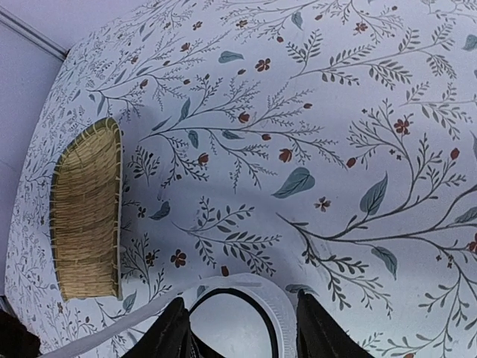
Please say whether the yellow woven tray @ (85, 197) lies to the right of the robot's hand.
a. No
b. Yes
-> a
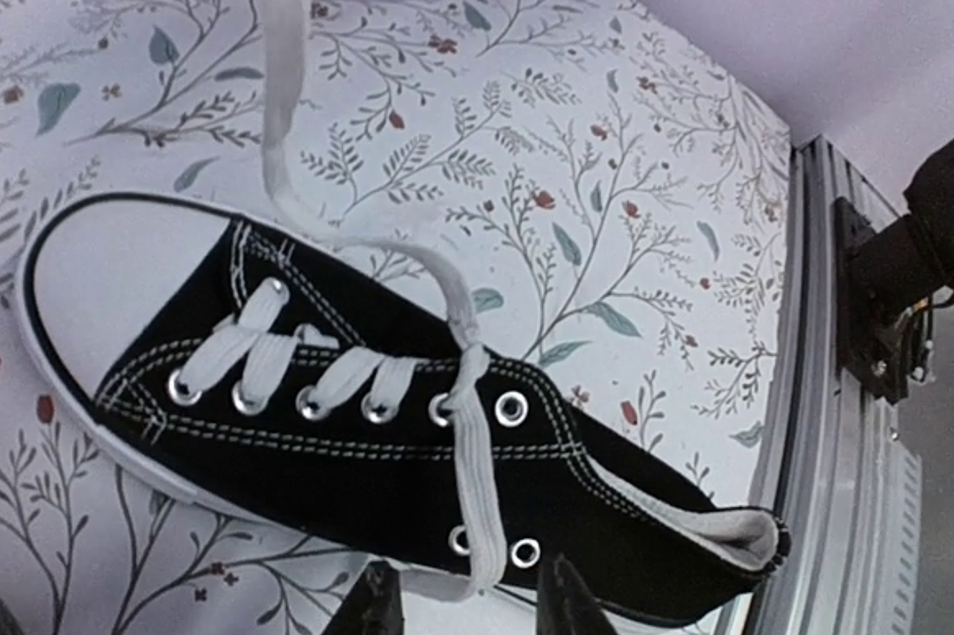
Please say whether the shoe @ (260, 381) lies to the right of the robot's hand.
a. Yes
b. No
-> b
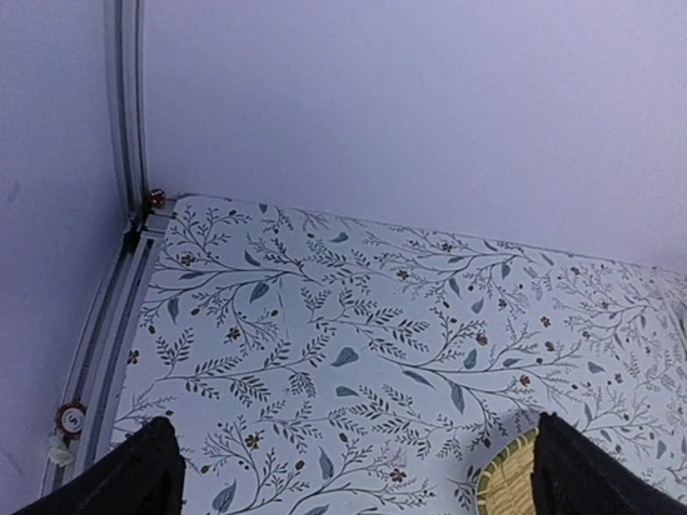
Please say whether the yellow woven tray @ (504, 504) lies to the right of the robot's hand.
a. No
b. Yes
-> b
